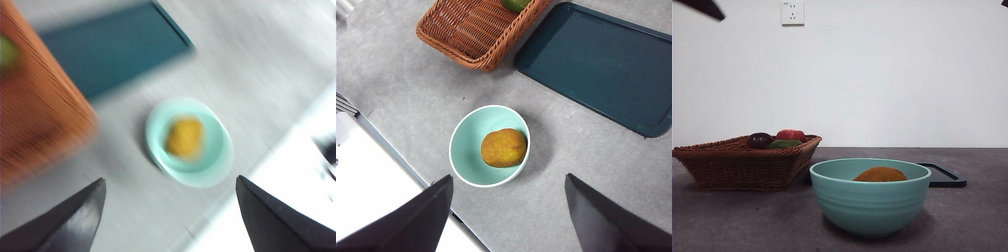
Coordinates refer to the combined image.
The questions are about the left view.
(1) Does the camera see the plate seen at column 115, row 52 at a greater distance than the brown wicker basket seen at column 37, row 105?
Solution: yes
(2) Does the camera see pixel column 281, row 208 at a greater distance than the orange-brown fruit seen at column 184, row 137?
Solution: no
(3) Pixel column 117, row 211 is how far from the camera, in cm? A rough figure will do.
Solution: 31 cm or so.
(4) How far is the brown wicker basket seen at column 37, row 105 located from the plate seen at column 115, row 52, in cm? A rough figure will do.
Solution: Best guess: 15 cm.
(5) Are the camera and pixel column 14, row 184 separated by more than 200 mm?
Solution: yes
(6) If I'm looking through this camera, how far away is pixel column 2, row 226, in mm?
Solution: The depth is 267 mm.
